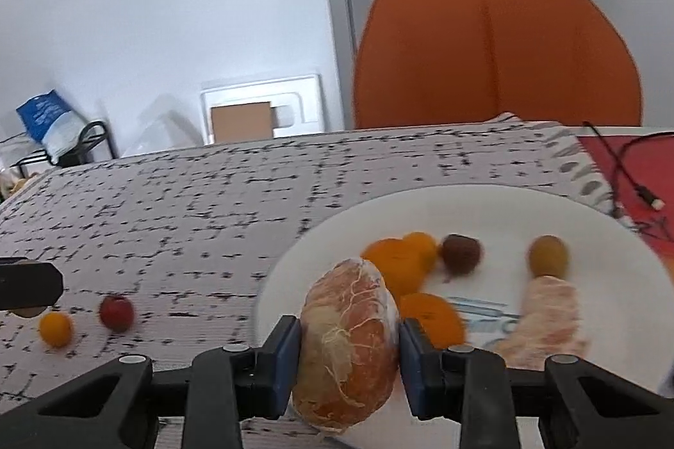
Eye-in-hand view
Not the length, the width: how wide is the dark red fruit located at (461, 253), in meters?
About 0.025 meters.

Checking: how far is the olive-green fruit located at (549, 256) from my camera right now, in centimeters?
About 25.4 centimeters.

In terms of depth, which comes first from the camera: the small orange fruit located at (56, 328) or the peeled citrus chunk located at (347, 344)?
The peeled citrus chunk.

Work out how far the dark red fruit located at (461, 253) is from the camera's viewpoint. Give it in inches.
About 10.8 inches.

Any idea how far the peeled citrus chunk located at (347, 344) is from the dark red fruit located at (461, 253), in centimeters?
About 16.6 centimeters.

